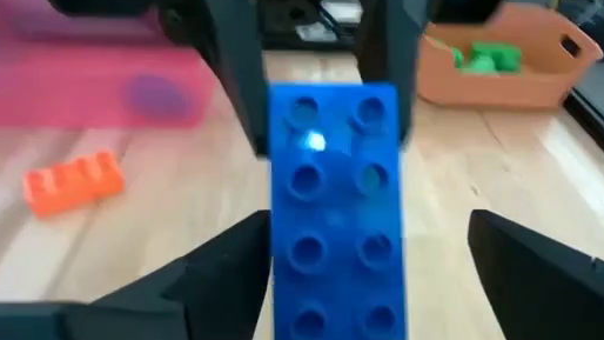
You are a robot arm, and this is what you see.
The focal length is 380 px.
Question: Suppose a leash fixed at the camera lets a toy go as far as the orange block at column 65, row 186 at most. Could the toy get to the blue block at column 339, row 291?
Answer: Yes.

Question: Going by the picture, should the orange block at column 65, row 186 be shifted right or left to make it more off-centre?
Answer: Left.

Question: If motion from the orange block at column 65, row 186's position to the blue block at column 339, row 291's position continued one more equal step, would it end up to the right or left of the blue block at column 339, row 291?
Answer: Right.

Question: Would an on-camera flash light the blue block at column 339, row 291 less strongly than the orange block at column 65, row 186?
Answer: No.

